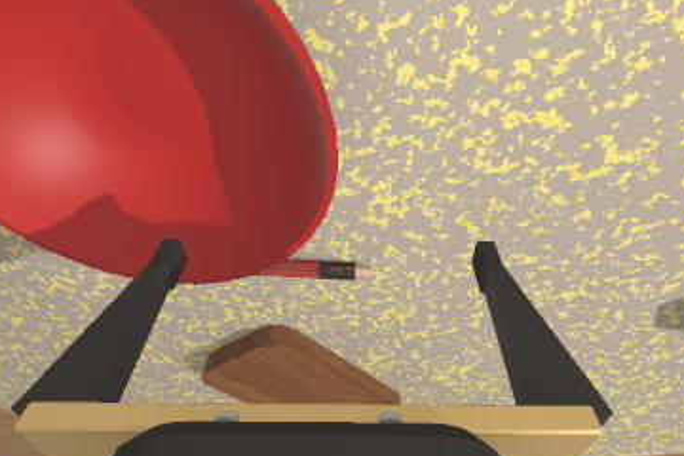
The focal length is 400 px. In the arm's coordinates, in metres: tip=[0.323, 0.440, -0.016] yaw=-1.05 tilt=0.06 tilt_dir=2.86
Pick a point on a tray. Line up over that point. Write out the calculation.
Tray: at (289, 373)
Where the gripper would land: (342, 157)
Error right in the picture ≈ -0.045 m
Error up in the picture ≈ -0.208 m
Picture right, in the arm's axes = (cos(yaw), sin(yaw)) = (cos(-1.05), sin(-1.05)) = (0.498, -0.867)
Picture up, in the arm's axes = (-sin(yaw), cos(yaw)) = (0.867, 0.498)
Move = error right * picture right + error up * picture up = -0.045 * (0.498, -0.867) + (-0.208) * (0.867, 0.498) = (-0.203, -0.065) m
New position = tip + move = (0.323, 0.440) + (-0.203, -0.065) = (0.120, 0.375) m
Length of the move = sqrt((-0.203)^2 + (-0.065)^2) = 0.213 m
Lined up to begin with (within 0.02 m)? 0.213 >= 0.02, so no
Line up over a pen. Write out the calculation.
Pen: at (318, 270)
Where the gripper would land: (342, 157)
Error right in the picture ≈ -0.014 m
Error up in the picture ≈ -0.072 m
Picture right, in the arm's axes = (cos(yaw), sin(yaw)) = (cos(-1.05), sin(-1.05)) = (0.498, -0.867)
Picture up, in the arm's axes = (-sin(yaw), cos(yaw)) = (0.867, 0.498)
Move = error right * picture right + error up * picture up = -0.014 * (0.498, -0.867) + (-0.072) * (0.867, 0.498) = (-0.069, -0.024) m
New position = tip + move = (0.323, 0.440) + (-0.069, -0.024) = (0.254, 0.416) m
Length of the move = sqrt((-0.069)^2 + (-0.024)^2) = 0.073 m
Lined up to begin with (within 0.02 m)? 0.073 >= 0.02, so no
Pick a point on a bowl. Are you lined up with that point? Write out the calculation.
Bowl: at (82, 65)
Where the gripper would land: (342, 157)
Error right in the picture ≈ -0.101 m
Error up in the picture ≈ 0.042 m
Picture right, in the arm's axes = (cos(yaw), sin(yaw)) = (cos(-1.05), sin(-1.05)) = (0.498, -0.867)
Picture up, in the arm's axes = (-sin(yaw), cos(yaw)) = (0.867, 0.498)
Move = error right * picture right + error up * picture up = -0.101 * (0.498, -0.867) + 0.042 * (0.867, 0.498) = (-0.014, 0.108) m
New position = tip + move = (0.323, 0.440) + (-0.014, 0.108) = (0.309, 0.548) m
Length of the move = sqrt((-0.014)^2 + 0.108^2) = 0.109 m
Lined up (within 0.02 m)? 0.109 >= 0.02, so no
